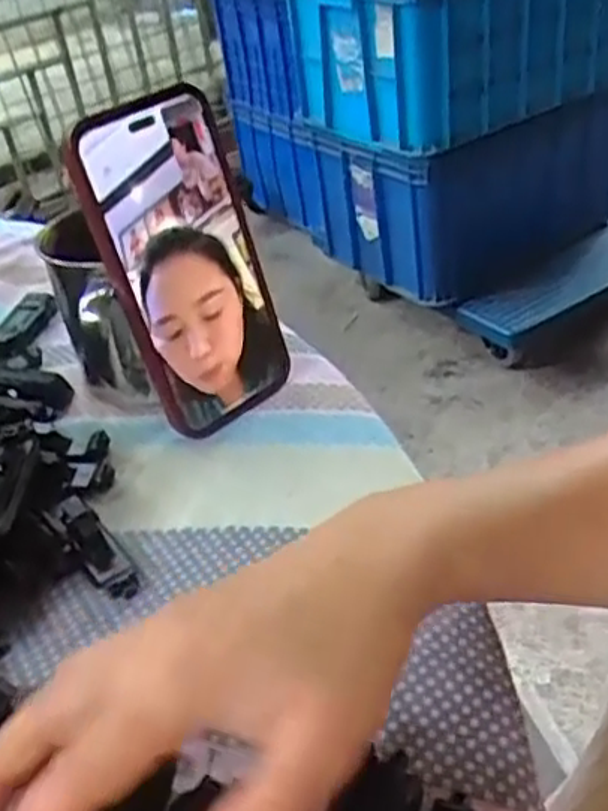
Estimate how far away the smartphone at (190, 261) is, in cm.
41.7
